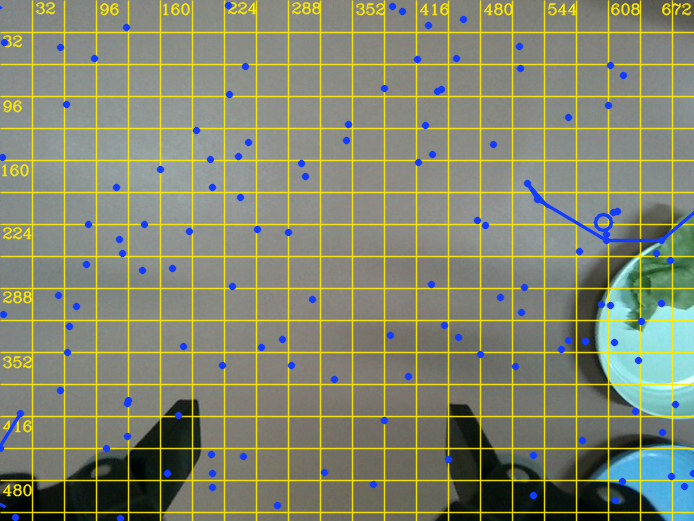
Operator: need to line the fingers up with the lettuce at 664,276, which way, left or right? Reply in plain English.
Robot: Easy: right.
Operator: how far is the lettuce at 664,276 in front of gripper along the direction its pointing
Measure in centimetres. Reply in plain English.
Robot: That'd be 27.1 cm.
